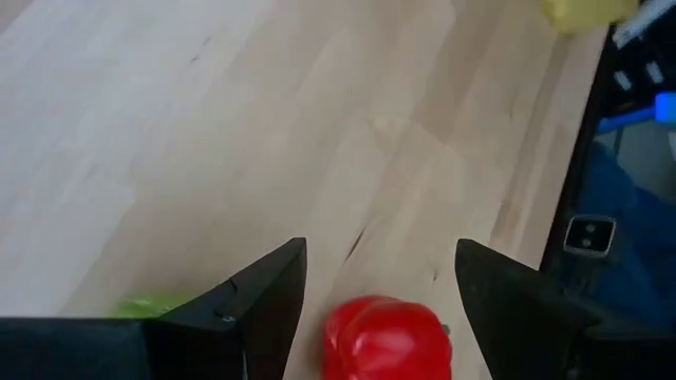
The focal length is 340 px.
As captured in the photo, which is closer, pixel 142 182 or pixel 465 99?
pixel 142 182

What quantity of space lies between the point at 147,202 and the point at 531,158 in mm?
380

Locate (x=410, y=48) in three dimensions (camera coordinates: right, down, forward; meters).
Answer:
(0.061, -0.128, 0.299)

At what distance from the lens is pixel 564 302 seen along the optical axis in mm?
65

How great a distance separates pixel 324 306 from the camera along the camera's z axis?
25.3 cm

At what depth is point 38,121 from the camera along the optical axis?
6.87 inches

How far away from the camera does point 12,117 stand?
17.0 centimetres

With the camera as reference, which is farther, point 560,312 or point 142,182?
point 142,182

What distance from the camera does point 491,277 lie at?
8.3 cm

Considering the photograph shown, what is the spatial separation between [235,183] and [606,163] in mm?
539

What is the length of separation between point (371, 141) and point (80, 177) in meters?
0.192

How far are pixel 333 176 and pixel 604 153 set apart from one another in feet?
1.541

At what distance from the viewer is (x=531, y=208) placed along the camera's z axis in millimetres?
383

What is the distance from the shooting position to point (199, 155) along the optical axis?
212 millimetres

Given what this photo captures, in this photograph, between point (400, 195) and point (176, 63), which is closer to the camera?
point (176, 63)

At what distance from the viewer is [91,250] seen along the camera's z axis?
0.606 ft

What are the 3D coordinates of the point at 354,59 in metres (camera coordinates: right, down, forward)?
(0.010, -0.106, 0.270)

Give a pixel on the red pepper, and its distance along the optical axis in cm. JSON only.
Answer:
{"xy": [387, 338], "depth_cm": 20.0}
